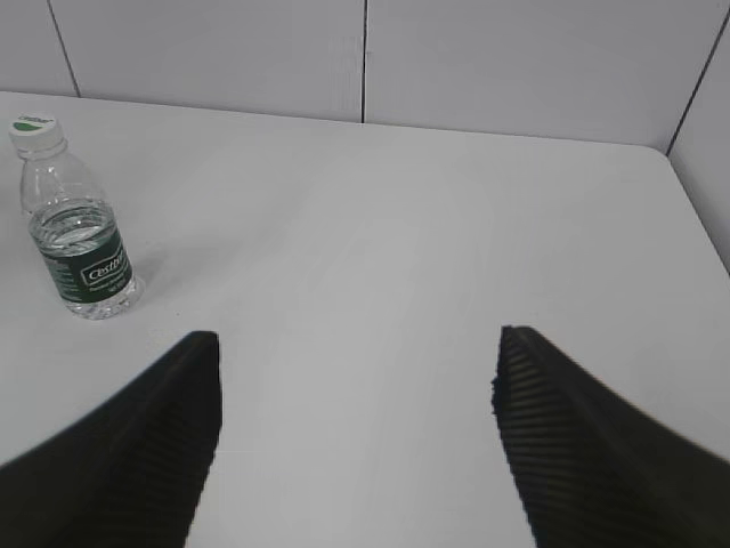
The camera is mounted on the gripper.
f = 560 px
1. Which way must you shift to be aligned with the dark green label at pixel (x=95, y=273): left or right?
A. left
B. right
A. left
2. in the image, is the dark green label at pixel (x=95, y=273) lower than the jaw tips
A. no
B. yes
A. no
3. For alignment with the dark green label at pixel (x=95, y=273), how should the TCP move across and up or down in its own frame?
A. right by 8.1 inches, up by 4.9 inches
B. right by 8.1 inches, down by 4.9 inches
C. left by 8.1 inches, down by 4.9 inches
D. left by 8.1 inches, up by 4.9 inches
C. left by 8.1 inches, down by 4.9 inches
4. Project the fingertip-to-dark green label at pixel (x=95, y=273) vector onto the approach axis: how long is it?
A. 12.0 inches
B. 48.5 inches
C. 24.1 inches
A. 12.0 inches
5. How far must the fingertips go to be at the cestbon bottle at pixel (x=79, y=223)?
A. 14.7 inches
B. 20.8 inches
A. 14.7 inches
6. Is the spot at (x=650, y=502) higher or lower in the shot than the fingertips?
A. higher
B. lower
B. lower
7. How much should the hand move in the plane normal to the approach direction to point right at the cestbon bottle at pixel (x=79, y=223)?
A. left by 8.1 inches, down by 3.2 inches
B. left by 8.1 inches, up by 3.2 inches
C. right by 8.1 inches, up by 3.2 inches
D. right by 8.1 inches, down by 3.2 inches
A. left by 8.1 inches, down by 3.2 inches
